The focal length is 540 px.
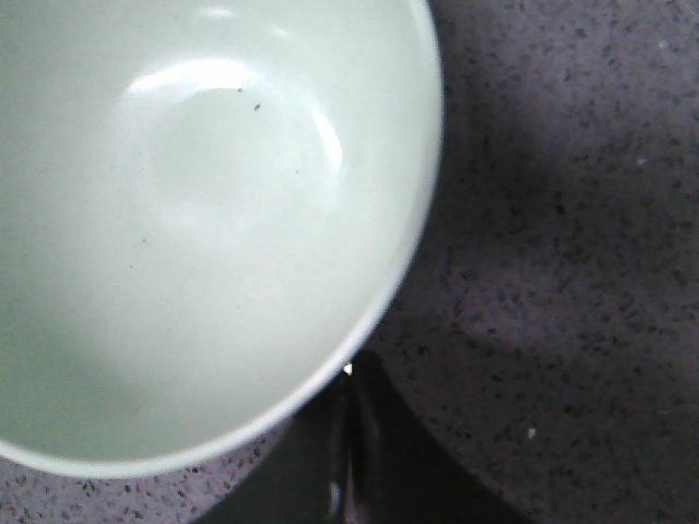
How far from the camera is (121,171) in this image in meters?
0.153

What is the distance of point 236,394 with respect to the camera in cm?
11.2

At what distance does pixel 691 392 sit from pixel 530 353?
38 mm

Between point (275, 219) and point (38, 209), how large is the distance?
0.062 metres

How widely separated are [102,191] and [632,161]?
0.142 m

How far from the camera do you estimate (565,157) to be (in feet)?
0.469

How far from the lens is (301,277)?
137 millimetres

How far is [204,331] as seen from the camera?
0.137m

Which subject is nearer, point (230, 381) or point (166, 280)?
point (230, 381)

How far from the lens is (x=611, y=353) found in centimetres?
13.7

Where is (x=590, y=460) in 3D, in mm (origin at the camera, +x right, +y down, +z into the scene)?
(61, 53, 135)

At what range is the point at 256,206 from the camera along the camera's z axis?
0.486ft

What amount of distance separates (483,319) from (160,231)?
92 millimetres

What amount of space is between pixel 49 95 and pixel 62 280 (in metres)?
0.049

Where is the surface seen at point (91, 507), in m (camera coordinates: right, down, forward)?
(-0.076, 0.077, 0.162)

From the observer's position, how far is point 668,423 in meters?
0.133

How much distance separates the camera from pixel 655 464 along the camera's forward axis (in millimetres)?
132

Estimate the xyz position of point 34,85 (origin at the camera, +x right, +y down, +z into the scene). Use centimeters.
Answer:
(-8.1, -4.2, 14.1)

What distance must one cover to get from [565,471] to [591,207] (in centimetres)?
6.7

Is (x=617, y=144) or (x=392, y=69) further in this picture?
(x=617, y=144)

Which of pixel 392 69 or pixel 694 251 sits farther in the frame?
pixel 694 251
